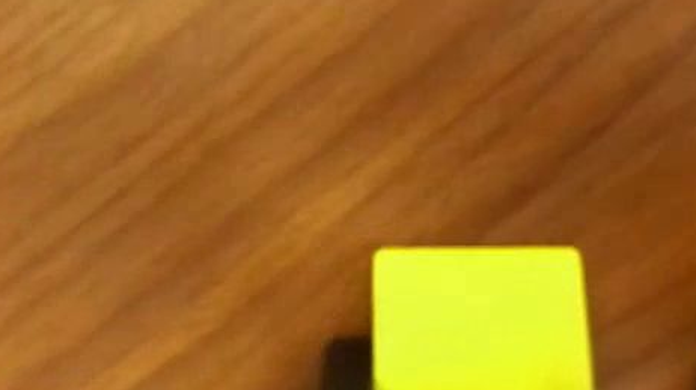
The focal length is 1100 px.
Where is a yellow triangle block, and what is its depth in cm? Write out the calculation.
Position in the image: (481, 365)
Edges: (372, 375), (592, 375)
Size in the image = 592 - 372 = 220 px
Actual size ≈ 3.0 cm
Distance from the camera = focal length * actual size / size in the image = 1100 * 3.0 / 220 = 15.0 cm
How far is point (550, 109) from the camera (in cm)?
15.7
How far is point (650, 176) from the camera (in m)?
0.159
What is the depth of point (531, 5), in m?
0.152
